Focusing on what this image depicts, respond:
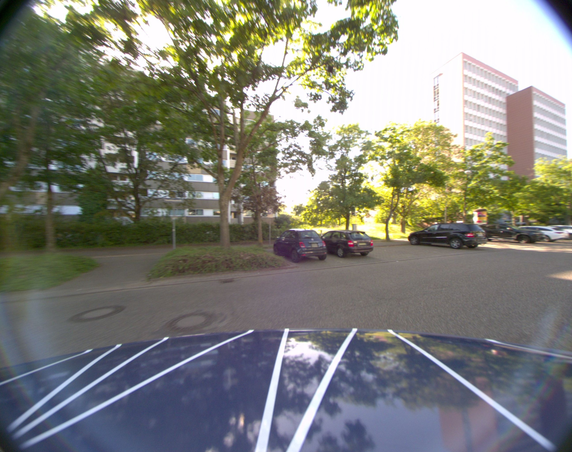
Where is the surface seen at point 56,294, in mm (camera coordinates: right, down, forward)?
(-6376, 1823, 5558)

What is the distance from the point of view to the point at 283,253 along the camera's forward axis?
1010 centimetres

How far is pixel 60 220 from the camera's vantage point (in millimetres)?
14044

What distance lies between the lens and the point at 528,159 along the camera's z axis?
56.0 m

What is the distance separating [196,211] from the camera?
33.5 m

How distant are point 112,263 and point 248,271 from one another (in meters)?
7.19

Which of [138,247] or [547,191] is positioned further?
[547,191]

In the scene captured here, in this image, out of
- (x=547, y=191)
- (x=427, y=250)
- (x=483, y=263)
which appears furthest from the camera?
(x=547, y=191)

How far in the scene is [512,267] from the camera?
8.00 metres

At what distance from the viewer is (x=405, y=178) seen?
59.9 feet

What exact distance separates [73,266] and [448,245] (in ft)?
65.1

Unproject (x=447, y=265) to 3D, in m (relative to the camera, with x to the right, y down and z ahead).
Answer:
(7.02, 1.62, 8.78)

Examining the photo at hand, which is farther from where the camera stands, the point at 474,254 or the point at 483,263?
the point at 474,254

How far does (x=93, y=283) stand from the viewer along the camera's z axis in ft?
21.4

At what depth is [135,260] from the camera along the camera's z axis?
1035cm

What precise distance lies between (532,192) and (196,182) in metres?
44.6

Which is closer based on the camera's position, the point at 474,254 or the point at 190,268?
the point at 190,268

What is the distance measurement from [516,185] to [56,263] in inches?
1321

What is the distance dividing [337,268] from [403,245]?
1058 centimetres

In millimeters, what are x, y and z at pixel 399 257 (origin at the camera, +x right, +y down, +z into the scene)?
(6165, 1598, 11034)

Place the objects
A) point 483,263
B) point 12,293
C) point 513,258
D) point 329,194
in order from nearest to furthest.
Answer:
point 12,293, point 483,263, point 513,258, point 329,194

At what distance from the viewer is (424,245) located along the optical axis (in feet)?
54.2

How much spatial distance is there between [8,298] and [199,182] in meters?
31.0
